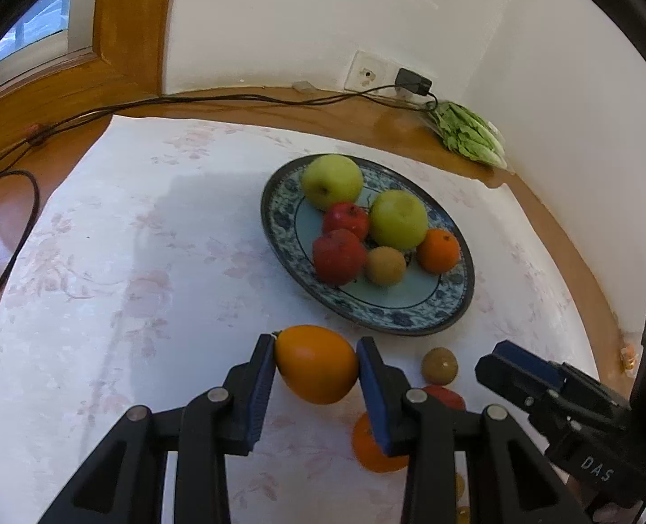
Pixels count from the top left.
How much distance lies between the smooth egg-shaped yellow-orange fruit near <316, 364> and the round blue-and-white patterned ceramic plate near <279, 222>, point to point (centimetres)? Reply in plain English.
About 10.6 cm.
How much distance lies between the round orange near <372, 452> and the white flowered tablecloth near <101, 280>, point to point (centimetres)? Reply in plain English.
About 17.2 cm.
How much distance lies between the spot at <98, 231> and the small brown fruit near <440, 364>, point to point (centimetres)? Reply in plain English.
About 23.6 cm.
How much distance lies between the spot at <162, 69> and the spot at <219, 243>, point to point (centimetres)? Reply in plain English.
About 31.0 cm.
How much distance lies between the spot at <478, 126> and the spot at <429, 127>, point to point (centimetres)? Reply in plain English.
About 10.4 cm.
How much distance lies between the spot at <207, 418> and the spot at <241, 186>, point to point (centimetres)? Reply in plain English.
About 18.1 cm.
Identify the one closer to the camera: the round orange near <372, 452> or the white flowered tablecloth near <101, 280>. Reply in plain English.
It's the round orange.
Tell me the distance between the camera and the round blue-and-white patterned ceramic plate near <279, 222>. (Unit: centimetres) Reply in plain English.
18.1 cm or so.
